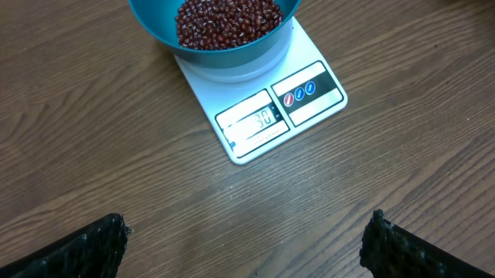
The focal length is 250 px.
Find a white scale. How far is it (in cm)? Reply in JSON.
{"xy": [265, 99], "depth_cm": 28.5}
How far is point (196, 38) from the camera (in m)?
0.278
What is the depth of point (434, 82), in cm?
30.3
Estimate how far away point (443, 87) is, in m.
0.301
